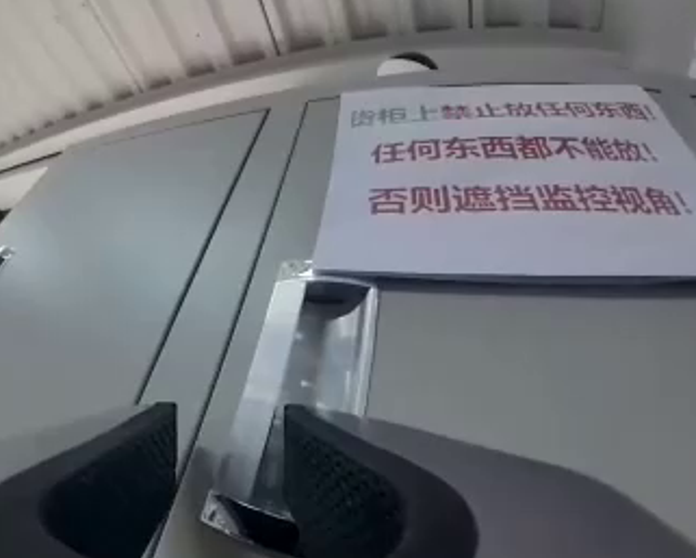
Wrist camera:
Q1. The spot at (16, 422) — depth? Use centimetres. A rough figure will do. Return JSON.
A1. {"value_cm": 10}

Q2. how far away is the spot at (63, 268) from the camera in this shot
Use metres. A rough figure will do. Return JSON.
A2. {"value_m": 0.15}

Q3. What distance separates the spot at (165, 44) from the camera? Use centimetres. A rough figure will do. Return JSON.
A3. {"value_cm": 101}

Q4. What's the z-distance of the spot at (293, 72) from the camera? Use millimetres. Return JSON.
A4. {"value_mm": 1004}

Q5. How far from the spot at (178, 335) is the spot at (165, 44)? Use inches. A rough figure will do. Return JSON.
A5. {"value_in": 59}

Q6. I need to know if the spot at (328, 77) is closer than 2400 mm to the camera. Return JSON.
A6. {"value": true}

